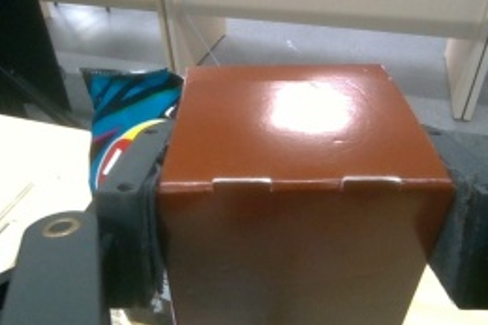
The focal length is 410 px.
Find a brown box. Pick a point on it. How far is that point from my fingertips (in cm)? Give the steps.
Where the fingertips would meet: pixel (281, 152), depth: about 11.2 cm
Brown box: pixel (306, 190), depth: about 7.4 cm
Forward = object depth - fingertip depth = 7.4 - 11.2 = -3.8 cm
Right of the fingertips: about 0.1 cm
Down from the fingertips: about 0.4 cm
Distance = sqrt(forward^2 + right^2 + down^2) = sqrt((-3.8)^2 + 0.1^2 + 0.4^2) = 3.8 cm
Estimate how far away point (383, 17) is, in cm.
143.9
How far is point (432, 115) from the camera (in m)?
1.594
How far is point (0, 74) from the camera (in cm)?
134.6
